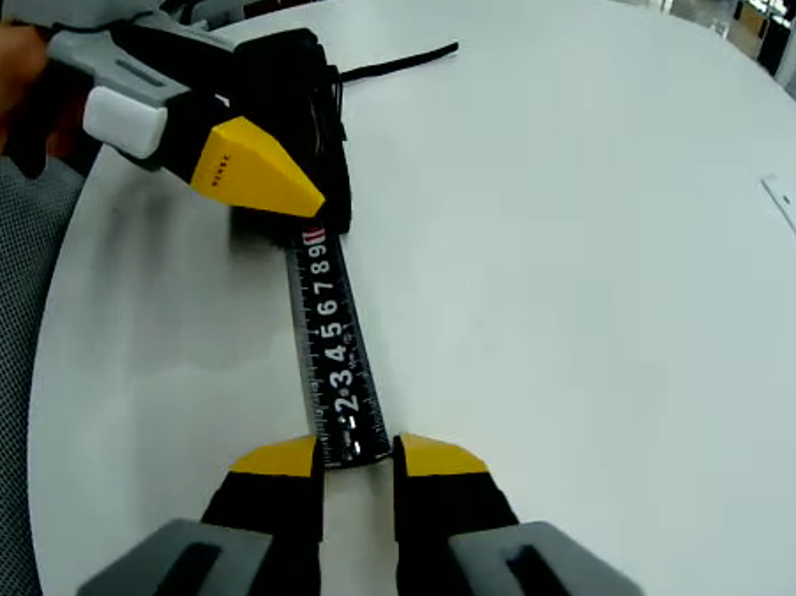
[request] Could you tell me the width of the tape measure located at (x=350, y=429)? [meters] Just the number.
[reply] 0.024
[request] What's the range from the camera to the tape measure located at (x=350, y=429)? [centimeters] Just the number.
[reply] 11.0
